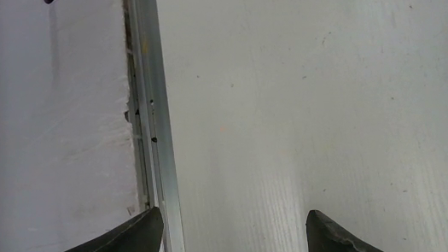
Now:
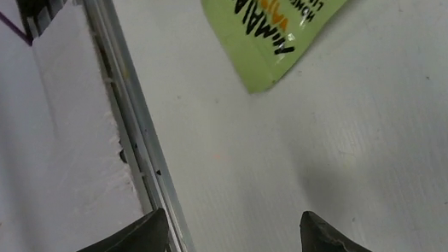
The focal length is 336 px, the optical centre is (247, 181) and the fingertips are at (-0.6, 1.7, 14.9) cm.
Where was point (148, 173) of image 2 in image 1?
[145, 138]
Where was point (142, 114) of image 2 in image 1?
[154, 86]
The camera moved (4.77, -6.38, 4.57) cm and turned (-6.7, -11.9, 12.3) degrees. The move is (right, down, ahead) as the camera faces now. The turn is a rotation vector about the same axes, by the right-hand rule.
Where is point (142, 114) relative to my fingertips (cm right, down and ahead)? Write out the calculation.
Match in image 1: (154, 86)
Lens distortion: small
With the camera's turn undone = (154, 86) rotated by (6.7, 11.9, -12.3) degrees = (202, 62)
Shift in x = 202 − 142 = 60 px
Pixels from centre = 202 − 247 = -45 px
Depth = (focal length × move right − pixels from centre × move ahead) / shift = (336 × 4.77 − (-45) × 4.57) / 60 = (1602.72 − (-205.65)) / 60 = 1808.37 / 60 = 30.1 cm
Right of the camera = (x − centre x) × depth / focal length = (142 − 247) × 30.1 / 336 = -9.4 cm
Down from the camera = (y − centre y) × depth / focal length = (114 − 181) × 30.1 / 336 = -6.0 cm
Offset = (right, down, depth) − fingertips = (-9.4, -6.0, 30.1) − (-0.6, 1.7, 14.9) = (-8.8, -7.7, 15.2) cm
If I closed now, would that point be between the fingertips? no
